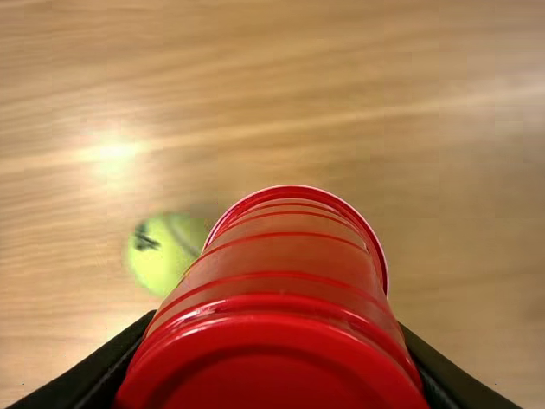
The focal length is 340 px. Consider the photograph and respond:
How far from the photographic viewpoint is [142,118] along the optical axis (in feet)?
1.018

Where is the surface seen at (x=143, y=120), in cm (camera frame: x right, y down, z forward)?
(-12.0, -7.9, 31.0)

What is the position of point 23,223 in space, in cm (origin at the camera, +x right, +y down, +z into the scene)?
(-22.7, 1.7, 30.0)

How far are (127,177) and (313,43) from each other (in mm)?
211

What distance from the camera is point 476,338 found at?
26.5cm

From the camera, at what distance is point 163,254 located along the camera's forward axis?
0.741ft

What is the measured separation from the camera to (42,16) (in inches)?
13.15

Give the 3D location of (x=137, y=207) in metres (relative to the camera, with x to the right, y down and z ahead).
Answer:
(-0.120, 0.003, 0.297)

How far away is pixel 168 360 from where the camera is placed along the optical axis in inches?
2.48

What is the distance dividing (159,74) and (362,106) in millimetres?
192

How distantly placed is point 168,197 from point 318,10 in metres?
0.225

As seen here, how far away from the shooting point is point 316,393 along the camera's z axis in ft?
0.206

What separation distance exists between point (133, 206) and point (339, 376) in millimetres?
274

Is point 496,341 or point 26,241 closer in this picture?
point 496,341

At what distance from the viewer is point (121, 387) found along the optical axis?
0.064 metres

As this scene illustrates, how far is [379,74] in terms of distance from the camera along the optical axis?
30.5cm

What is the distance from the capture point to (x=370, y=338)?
0.207 feet

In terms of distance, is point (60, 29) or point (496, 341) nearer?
point (496, 341)

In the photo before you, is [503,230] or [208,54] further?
[208,54]

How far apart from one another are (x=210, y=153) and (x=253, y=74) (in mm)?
84

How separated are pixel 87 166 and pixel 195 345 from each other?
0.296 metres
